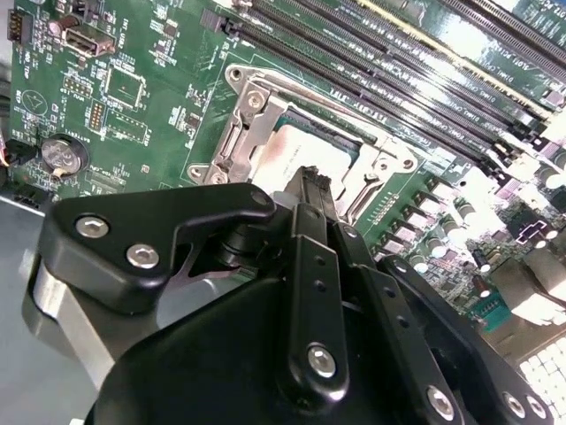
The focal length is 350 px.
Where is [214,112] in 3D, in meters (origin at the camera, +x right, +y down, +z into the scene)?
(-0.032, -0.046, 0.168)

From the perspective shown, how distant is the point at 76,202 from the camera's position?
0.252ft

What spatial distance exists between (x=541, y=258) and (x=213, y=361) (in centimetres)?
20.4

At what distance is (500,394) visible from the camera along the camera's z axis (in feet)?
0.27

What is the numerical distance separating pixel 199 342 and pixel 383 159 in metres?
0.13

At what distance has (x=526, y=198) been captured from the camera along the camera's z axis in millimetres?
183

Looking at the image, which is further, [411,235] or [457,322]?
[411,235]

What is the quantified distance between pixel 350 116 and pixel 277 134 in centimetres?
3.5

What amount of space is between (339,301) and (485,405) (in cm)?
4.2

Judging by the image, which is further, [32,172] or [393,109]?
[32,172]

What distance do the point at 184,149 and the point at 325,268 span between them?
116 millimetres

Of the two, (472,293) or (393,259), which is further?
(472,293)

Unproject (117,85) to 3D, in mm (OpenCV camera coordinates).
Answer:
(-78, -59, 164)

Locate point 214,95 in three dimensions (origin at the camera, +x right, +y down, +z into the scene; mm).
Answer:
(-31, -53, 163)

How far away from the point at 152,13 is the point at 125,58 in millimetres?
24

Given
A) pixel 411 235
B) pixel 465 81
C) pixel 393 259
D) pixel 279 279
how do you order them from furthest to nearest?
pixel 411 235 → pixel 465 81 → pixel 393 259 → pixel 279 279

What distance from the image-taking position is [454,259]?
20.9 cm

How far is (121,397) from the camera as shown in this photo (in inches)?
2.03

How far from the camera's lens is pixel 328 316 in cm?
7.6

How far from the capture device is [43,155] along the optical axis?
0.590ft

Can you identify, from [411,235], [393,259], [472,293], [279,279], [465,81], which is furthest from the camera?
[472,293]

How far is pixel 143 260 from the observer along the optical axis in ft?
0.24

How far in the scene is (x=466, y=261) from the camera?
0.684 ft
